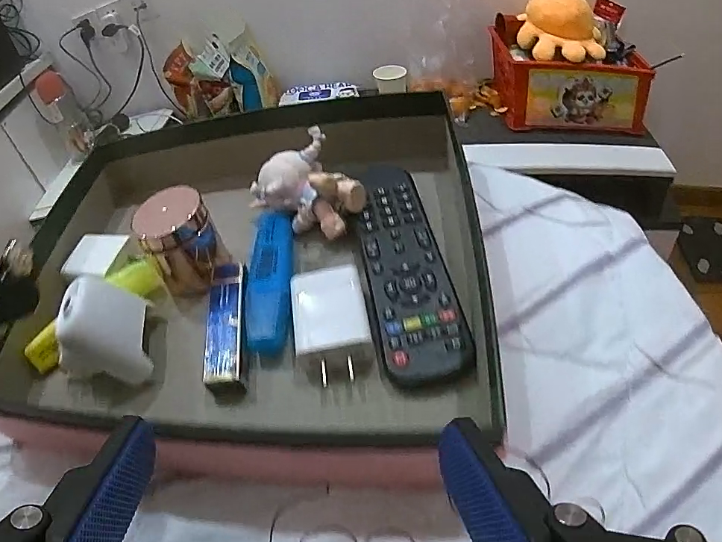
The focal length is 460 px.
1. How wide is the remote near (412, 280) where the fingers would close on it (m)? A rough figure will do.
0.04 metres
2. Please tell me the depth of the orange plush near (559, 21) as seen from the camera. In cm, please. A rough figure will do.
It's about 64 centimetres away.
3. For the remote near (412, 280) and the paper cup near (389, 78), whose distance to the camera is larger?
The paper cup is deeper.
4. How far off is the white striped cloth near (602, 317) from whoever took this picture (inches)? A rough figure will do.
Close to 8 inches.
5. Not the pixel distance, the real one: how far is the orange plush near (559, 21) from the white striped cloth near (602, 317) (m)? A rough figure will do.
It comes to 0.78 metres.
